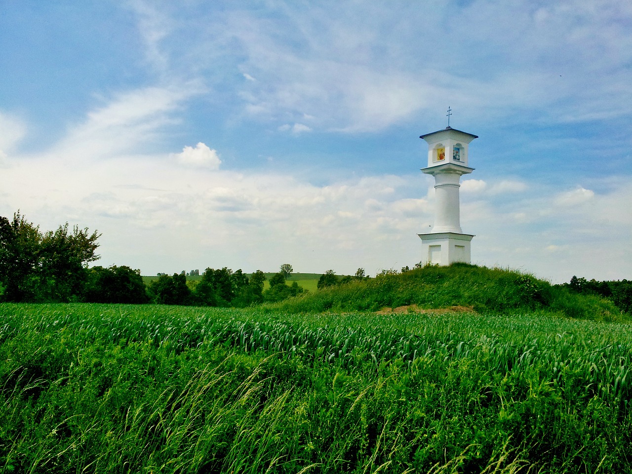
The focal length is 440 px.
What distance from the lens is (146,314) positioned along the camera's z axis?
9.46 meters

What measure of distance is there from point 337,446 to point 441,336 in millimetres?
3229

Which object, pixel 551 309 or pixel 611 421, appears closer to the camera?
pixel 611 421

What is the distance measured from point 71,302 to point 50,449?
2278cm

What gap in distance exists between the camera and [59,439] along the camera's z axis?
412 cm

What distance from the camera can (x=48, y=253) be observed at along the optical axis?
24125mm

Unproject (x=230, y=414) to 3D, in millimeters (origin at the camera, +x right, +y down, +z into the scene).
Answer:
(-731, 1510, 3766)

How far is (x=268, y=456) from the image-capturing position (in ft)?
11.5

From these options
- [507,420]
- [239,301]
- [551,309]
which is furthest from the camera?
[239,301]

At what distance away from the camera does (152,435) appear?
4.08m

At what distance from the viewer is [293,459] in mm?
3160

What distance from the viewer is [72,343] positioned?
20.1 ft

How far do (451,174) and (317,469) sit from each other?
1874 centimetres

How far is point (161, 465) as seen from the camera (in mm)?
3330

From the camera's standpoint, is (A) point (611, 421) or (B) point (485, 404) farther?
(B) point (485, 404)

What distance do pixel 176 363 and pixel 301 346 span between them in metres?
1.72

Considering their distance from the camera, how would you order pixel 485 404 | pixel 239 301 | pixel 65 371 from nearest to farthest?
1. pixel 485 404
2. pixel 65 371
3. pixel 239 301

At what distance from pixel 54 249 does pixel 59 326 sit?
18.9m

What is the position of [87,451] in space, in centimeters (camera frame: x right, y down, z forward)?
(-183, 171, 352)

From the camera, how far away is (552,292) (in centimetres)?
1898

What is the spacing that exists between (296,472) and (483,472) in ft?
4.48

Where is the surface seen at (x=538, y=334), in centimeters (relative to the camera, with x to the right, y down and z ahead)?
(352, 155, 699)

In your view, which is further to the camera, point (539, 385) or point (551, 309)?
point (551, 309)
